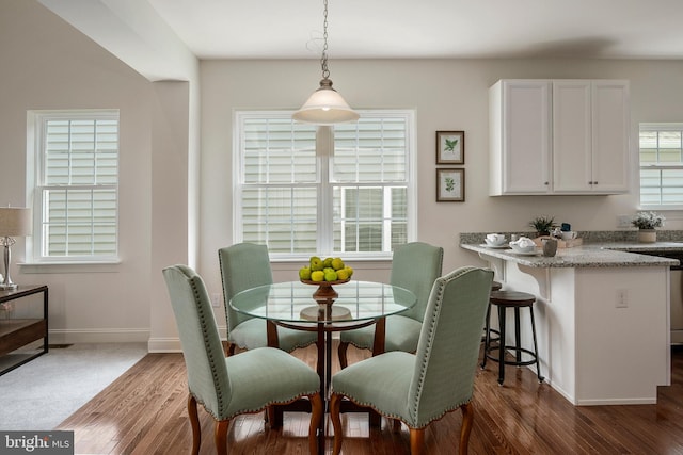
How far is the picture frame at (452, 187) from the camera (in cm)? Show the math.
Endpoints: (450, 168), (450, 202)
Real size: about 33.6 cm
Size in pixels = 202 - 168 = 34 px
Focal length: about 410 px
Distance from the camera = focal length * real size / size in pixels = 410 * 33.6 / 34 = 405.2 cm
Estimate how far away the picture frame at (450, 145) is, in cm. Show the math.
Endpoints: (450, 130), (450, 164)
Real size: about 33.6 cm
Size in pixels = 164 - 130 = 34 px
Distance from the camera = focal length * real size / size in pixels = 410 * 33.6 / 34 = 405.2 cm
